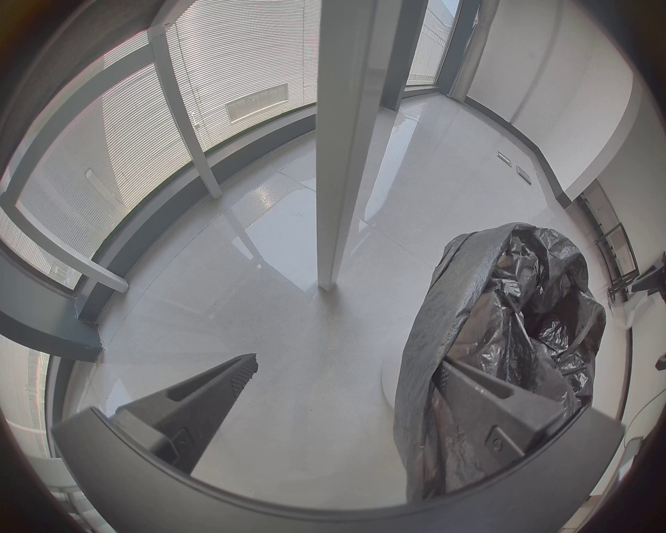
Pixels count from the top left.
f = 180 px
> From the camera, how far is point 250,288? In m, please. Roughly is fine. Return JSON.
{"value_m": 0.31}
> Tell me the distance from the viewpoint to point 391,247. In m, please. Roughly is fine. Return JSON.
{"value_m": 0.38}
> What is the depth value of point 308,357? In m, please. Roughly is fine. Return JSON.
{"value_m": 0.27}
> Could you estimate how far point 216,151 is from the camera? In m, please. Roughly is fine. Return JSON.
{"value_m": 0.38}
